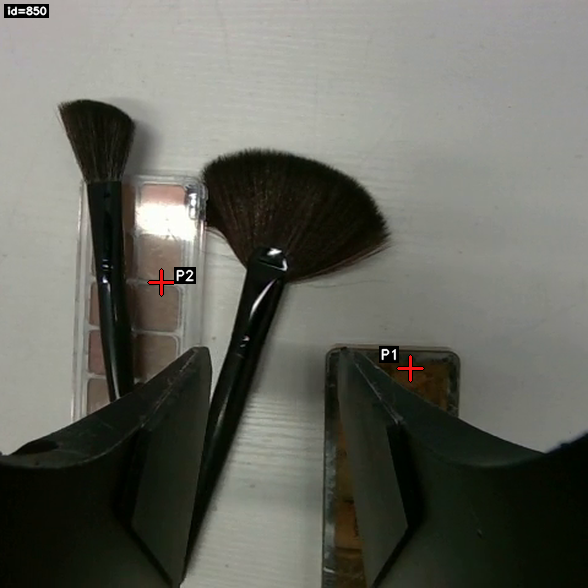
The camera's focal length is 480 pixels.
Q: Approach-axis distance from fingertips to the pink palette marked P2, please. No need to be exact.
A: 5cm.
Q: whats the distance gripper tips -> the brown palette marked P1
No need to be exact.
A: 7cm.
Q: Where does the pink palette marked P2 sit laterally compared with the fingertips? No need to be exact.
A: Left: 5cm.
